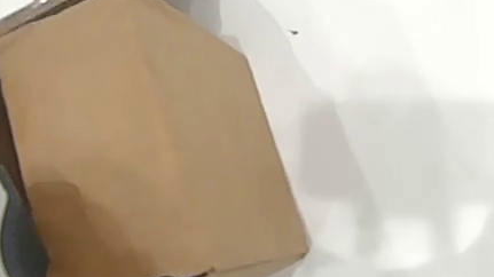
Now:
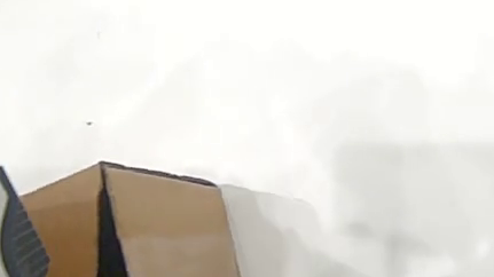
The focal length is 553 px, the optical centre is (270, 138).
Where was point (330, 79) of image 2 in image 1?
out of view
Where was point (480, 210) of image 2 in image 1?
out of view
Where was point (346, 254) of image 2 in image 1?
out of view
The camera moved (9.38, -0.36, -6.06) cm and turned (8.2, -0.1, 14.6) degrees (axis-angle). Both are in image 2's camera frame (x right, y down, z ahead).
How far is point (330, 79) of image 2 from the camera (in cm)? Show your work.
Same point in image 1: out of view, so can't triangulate
Depth ≈ 23.5 cm
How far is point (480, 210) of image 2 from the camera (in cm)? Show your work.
Same point in image 1: out of view, so can't triangulate
Depth ≈ 20.4 cm
